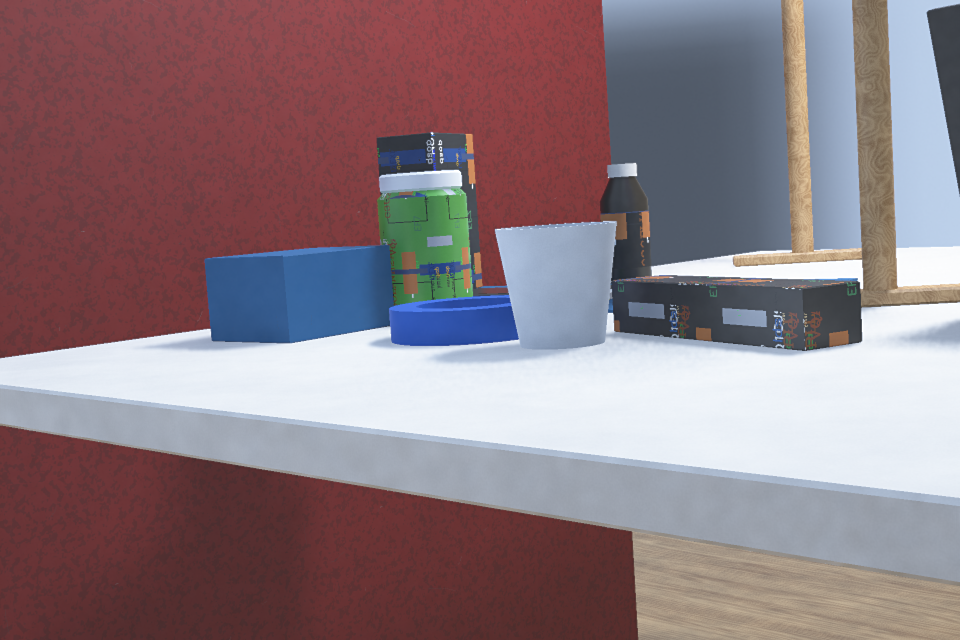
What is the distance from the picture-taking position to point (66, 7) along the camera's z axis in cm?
131.6

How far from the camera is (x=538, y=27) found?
1837 millimetres

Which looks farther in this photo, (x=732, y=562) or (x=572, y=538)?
(x=732, y=562)

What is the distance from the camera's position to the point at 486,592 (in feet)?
5.843

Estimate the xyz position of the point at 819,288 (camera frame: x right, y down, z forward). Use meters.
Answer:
(0.194, -0.018, 0.730)

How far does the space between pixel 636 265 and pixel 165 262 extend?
51.7 cm

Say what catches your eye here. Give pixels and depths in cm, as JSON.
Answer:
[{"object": "jar", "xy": [426, 235], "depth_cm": 103.1}, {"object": "bottle", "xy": [630, 224], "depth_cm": 130.6}]

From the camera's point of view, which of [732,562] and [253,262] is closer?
[253,262]

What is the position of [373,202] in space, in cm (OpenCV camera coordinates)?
(-13.5, -14.9, 161.9)

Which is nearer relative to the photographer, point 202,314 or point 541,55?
point 202,314

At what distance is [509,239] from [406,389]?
0.547ft

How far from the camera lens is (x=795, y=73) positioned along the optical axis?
145.4 centimetres

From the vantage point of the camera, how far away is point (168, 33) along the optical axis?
1.402 m

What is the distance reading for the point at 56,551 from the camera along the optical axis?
51.93 inches

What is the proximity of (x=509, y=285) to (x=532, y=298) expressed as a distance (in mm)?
23

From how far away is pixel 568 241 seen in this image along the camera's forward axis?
0.797 meters

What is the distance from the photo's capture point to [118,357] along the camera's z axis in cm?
94.5

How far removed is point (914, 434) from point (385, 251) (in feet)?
2.027
